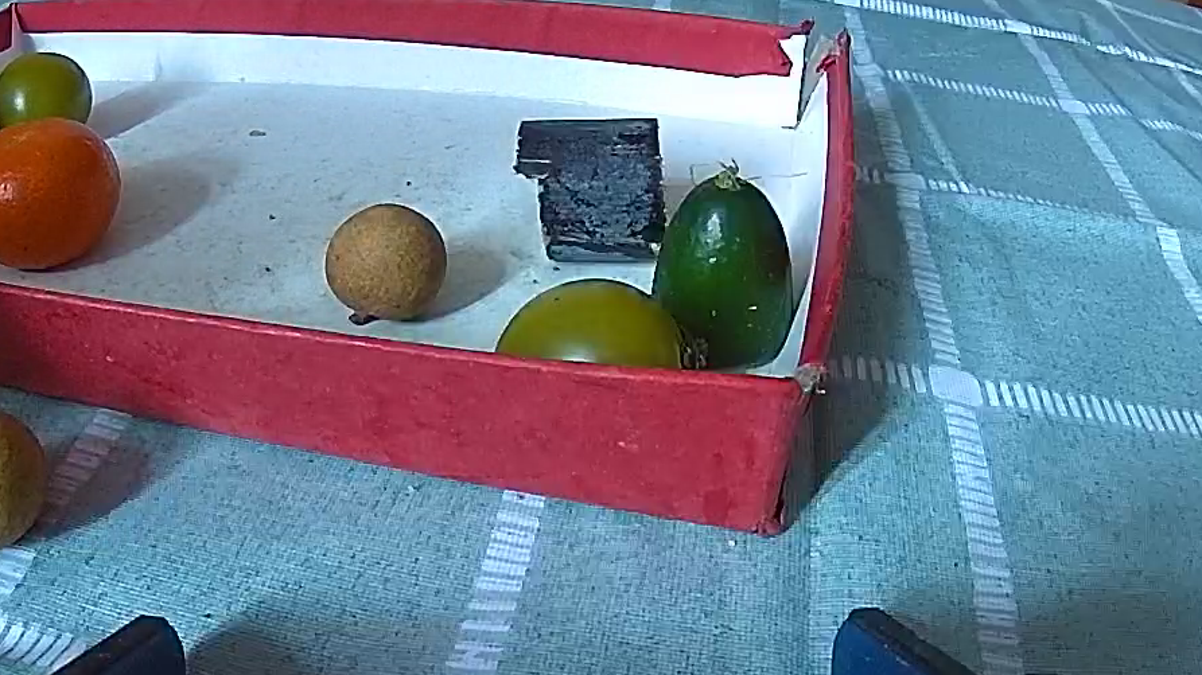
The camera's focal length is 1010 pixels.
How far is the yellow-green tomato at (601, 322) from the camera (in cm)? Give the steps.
True span ≈ 3.1 cm
Edge pixels: (515, 314), (680, 330)
Apparent span = sqrt((680 - 515)^2 + (330 - 314)^2) = 166 px
Depth = focal length * true span / apparent span = 1010 * 3.1 / 166 = 18.9 cm
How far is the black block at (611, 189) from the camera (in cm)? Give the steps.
True span ≈ 2.9 cm
Edge pixels: (539, 191), (664, 189)
Apparent span = sqrt((664 - 539)^2 + (191 - 189)^2) = 125 px
Depth = focal length * true span / apparent span = 1010 * 2.9 / 125 = 23.4 cm
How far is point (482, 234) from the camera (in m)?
0.263
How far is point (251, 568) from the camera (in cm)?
17.3
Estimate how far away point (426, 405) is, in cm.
17.5
